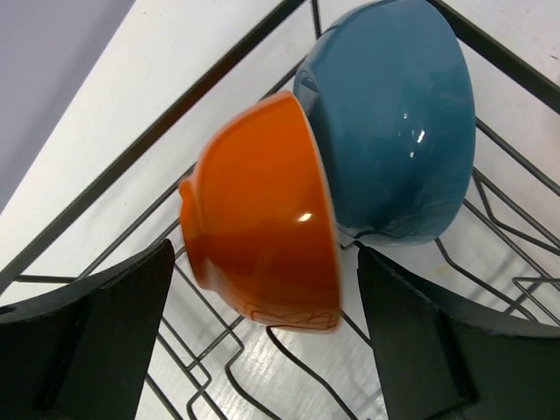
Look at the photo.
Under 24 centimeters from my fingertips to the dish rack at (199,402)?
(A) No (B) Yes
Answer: B
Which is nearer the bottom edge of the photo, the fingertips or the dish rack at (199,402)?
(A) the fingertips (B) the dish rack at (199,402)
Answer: B
